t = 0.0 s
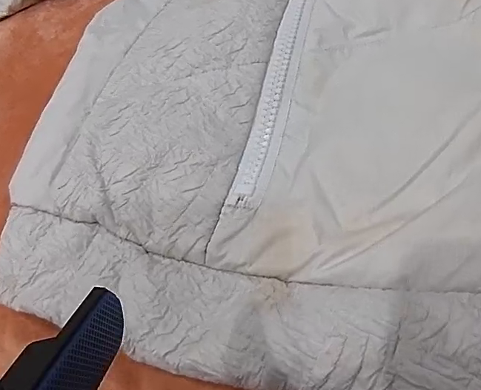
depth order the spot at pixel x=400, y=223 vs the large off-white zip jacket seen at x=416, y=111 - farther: The large off-white zip jacket seen at x=416, y=111.
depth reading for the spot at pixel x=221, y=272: 20.6 centimeters.
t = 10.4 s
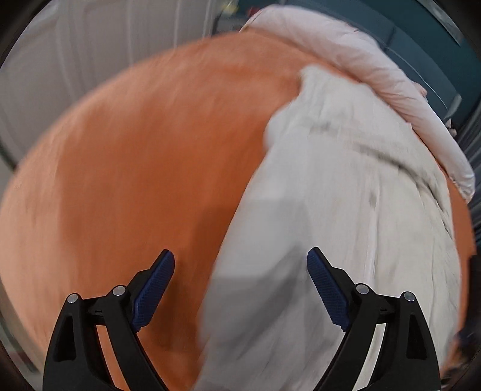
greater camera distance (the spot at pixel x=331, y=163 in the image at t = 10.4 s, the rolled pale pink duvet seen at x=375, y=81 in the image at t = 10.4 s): The rolled pale pink duvet seen at x=375, y=81 in the image at t = 10.4 s.
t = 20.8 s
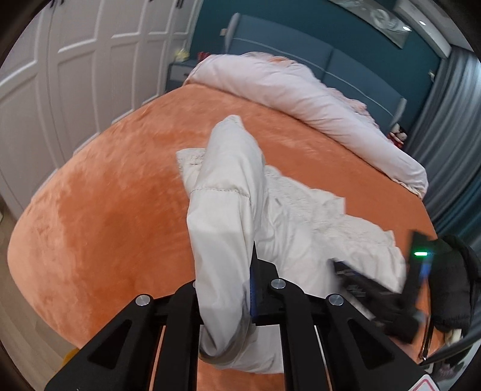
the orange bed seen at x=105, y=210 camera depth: 28.2 centimeters.
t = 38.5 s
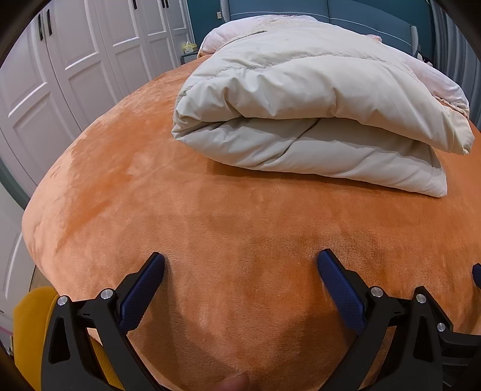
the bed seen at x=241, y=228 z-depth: 11.8 centimeters.
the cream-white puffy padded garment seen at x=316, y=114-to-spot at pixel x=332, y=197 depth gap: 4.0 centimeters.
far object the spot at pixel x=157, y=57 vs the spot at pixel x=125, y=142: The spot at pixel x=157, y=57.
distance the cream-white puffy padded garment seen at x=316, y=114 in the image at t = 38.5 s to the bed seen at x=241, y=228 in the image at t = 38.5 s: 8.2 centimeters.
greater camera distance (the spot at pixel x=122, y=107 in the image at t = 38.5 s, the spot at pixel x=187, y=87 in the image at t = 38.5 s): The spot at pixel x=122, y=107 in the image at t = 38.5 s.
